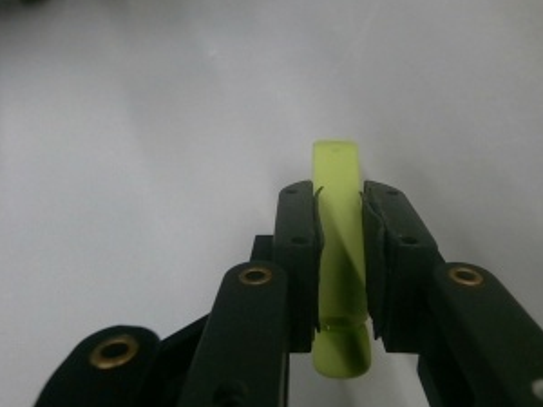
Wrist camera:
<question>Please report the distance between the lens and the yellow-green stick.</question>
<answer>Roughly 0.093m.</answer>
